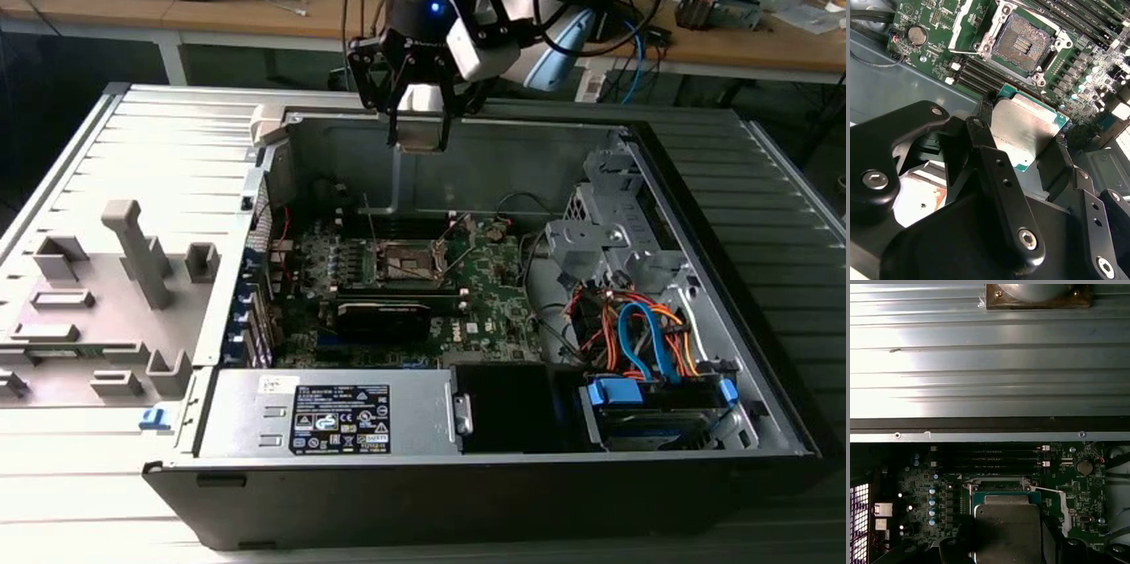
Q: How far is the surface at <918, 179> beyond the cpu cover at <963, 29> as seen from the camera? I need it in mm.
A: ~165 millimeters
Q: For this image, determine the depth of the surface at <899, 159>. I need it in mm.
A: ~91 millimeters
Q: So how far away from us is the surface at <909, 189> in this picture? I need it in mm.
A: ~420 millimeters
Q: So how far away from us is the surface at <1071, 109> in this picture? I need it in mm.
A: ~315 millimeters
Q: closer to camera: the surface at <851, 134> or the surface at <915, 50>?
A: the surface at <851, 134>
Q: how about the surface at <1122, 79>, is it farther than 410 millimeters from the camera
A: nope
